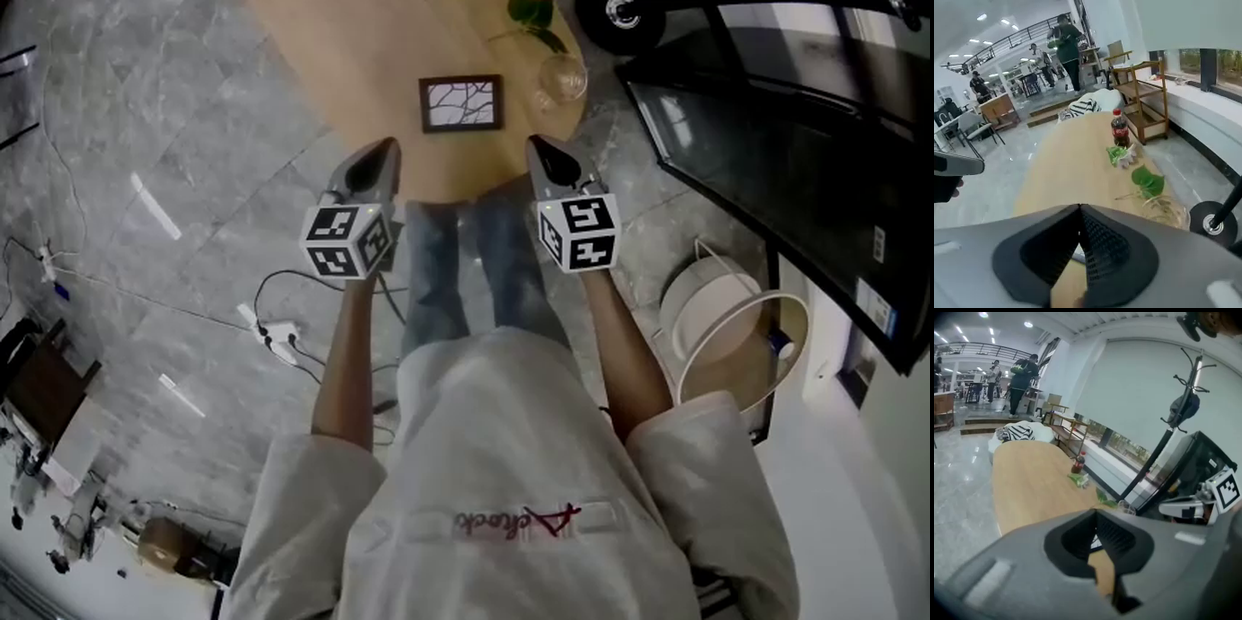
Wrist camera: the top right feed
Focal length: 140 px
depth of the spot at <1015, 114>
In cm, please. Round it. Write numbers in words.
two hundred sixty-five centimetres
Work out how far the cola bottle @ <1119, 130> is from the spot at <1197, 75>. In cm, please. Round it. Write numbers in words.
one hundred twenty-eight centimetres
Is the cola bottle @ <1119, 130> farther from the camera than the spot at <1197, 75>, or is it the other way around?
the spot at <1197, 75>
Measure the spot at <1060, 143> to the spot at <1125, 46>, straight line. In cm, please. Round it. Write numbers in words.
one hundred sixty-five centimetres
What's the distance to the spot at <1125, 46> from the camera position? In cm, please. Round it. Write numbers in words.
one hundred forty-one centimetres
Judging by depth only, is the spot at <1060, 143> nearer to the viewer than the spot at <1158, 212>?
no
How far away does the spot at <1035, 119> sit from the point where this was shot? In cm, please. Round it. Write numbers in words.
two hundred thirty-three centimetres
